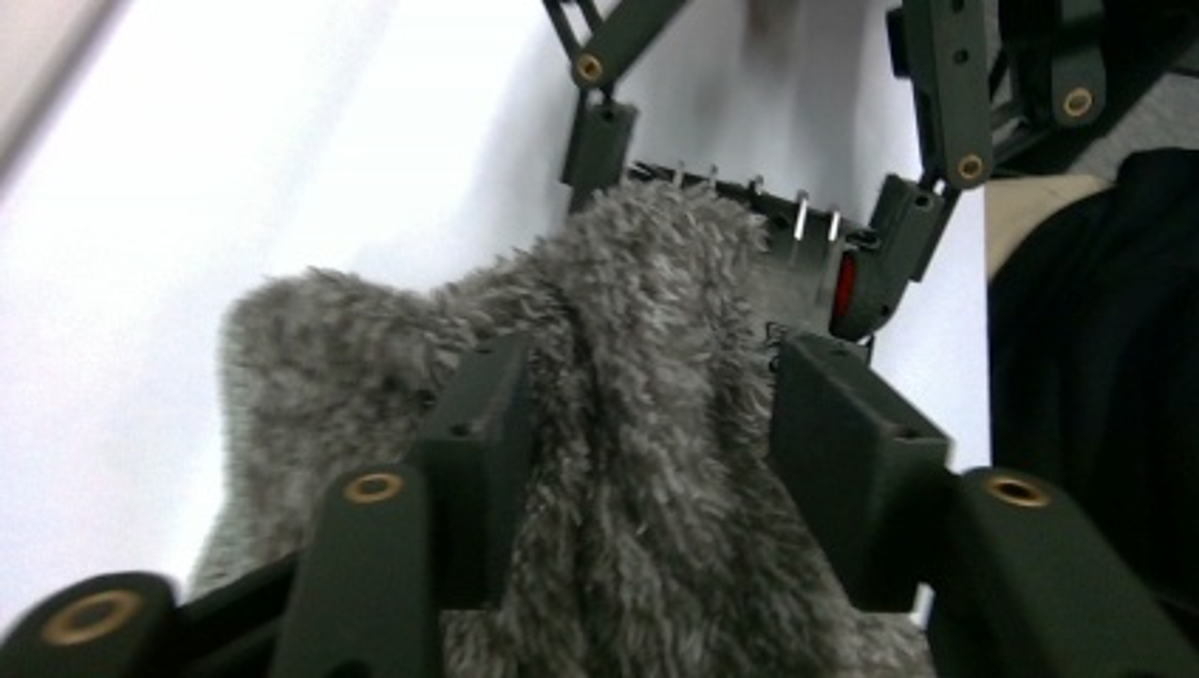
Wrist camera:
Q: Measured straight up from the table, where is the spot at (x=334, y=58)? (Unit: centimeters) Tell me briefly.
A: It's 0.0cm up.
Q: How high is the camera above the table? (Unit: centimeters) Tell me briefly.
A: The camera is at 16.4cm.
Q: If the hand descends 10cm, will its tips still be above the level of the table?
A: no
